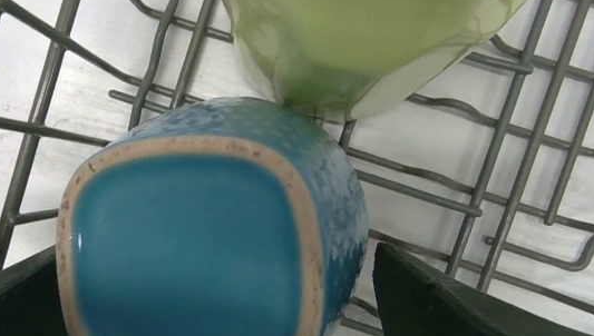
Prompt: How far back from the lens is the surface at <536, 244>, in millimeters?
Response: 205

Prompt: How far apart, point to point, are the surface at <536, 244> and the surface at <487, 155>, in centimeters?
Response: 4.2

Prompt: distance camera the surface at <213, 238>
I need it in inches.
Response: 3.3

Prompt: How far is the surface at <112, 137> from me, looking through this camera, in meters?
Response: 0.198

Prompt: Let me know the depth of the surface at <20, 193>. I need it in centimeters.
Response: 14.4

